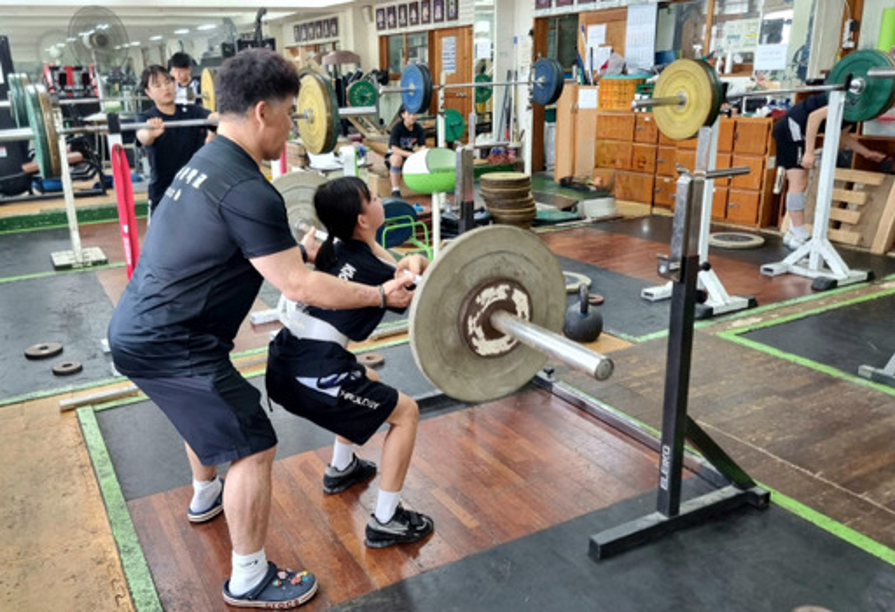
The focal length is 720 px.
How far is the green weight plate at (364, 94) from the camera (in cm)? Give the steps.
Opposite edges: (346, 93), (378, 93)
Actual size ≈ 29.0 cm
Size in the image = 378 - 346 = 32 px
Depth = focal length × actual size / size in the image = 720 × 29.0 / 32 = 652.5 cm
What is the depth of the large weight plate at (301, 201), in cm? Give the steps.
Opposite edges: (299, 170), (299, 240)
Actual size ≈ 30.9 cm
Size in the image = 240 - 170 = 70 px
Depth = focal length × actual size / size in the image = 720 × 30.9 / 70 = 317.8 cm
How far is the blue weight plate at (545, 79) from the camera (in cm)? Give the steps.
Opposite edges: (547, 57), (547, 105)
Actual size ≈ 37.0 cm
Size in the image = 105 - 57 = 48 px
Depth = focal length × actual size / size in the image = 720 × 37.0 / 48 = 555.0 cm
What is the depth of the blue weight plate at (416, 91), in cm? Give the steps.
Opposite edges: (415, 63), (415, 114)
Actual size ≈ 37.3 cm
Size in the image = 114 - 63 = 51 px
Depth = focal length × actual size / size in the image = 720 × 37.3 / 51 = 526.6 cm
